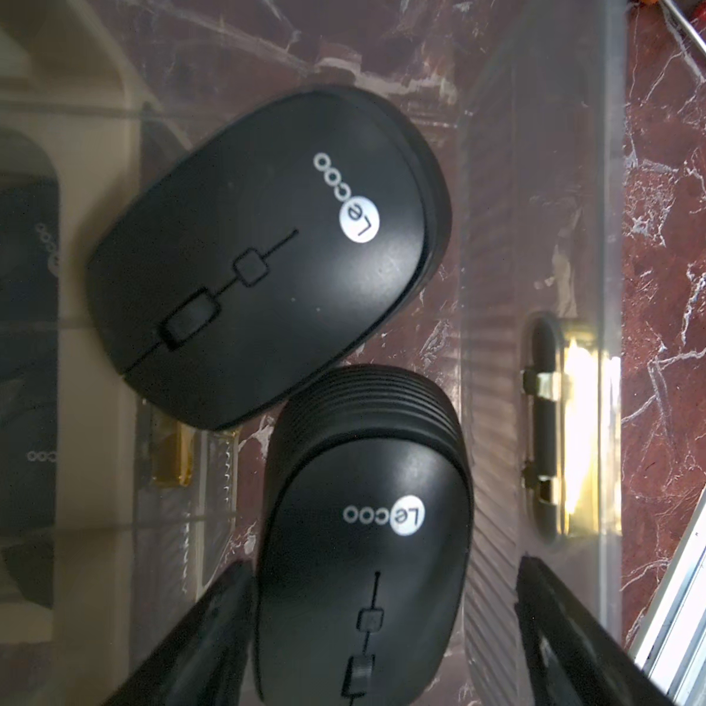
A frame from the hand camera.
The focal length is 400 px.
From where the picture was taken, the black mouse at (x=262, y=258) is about 90 mm away.
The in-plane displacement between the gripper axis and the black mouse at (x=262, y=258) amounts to 28 mm left and 65 mm up.
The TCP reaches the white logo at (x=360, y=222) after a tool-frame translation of 6 mm left, 72 mm up and 31 mm forward.
